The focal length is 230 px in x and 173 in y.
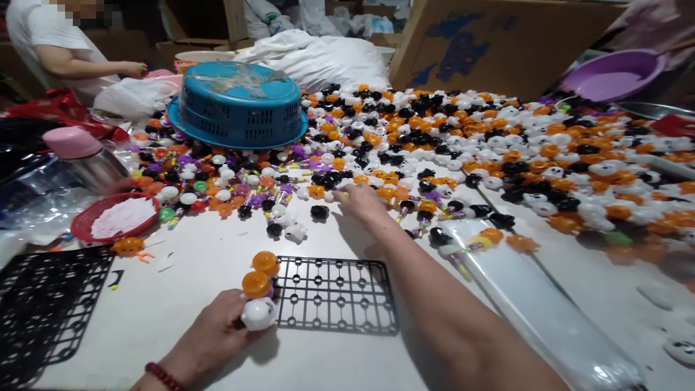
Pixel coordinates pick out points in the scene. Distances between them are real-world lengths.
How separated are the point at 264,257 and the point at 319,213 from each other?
20.7 cm

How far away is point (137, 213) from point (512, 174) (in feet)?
2.974

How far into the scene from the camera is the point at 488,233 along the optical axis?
0.527m

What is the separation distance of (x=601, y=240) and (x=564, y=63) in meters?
1.012

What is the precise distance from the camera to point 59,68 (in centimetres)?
54.0

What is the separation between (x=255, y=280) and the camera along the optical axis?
0.938ft

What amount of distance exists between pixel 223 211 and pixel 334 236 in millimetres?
248

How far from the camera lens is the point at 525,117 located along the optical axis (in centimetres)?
76.5

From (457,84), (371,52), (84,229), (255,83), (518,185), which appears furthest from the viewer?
(457,84)

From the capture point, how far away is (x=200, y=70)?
17.50 inches

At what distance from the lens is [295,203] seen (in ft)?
1.749

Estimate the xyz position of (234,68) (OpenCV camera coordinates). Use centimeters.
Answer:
(-29.2, -43.7, 50.1)

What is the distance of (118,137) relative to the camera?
1.611ft

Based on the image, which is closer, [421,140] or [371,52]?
[421,140]

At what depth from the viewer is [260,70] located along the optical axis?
0.546 metres

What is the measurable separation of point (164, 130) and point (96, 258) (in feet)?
1.538

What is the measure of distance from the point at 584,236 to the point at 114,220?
0.981 m

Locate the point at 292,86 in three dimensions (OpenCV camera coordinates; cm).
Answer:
(-14.4, -38.4, 54.6)

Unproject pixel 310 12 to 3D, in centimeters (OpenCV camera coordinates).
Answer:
(-44.2, -303.1, 245.1)

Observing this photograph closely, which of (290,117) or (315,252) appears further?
(290,117)

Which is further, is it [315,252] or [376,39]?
[376,39]

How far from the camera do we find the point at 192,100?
16.83 inches

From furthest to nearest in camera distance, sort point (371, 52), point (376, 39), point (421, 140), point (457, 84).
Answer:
1. point (376, 39)
2. point (457, 84)
3. point (371, 52)
4. point (421, 140)
